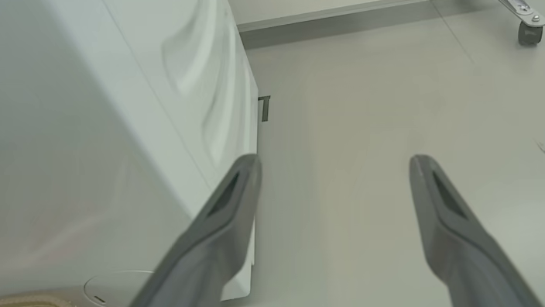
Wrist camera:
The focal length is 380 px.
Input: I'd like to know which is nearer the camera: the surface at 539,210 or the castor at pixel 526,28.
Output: The surface at 539,210
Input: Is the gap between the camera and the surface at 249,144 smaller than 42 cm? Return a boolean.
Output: False
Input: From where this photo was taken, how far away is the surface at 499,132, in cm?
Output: 57.1 cm
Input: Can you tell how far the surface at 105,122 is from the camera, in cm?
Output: 26.7 cm
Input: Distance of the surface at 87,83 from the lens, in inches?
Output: 9.7 in
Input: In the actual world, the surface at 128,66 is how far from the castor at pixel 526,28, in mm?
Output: 748 mm
